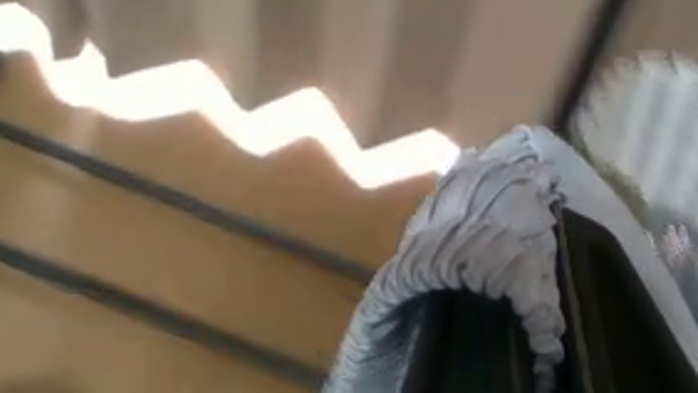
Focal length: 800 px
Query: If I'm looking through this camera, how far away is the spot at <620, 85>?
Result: About 690 millimeters from the camera.
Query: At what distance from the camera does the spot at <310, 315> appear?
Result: 918 millimeters or so.
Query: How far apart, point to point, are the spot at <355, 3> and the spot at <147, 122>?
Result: Around 300 millimeters, point to point.
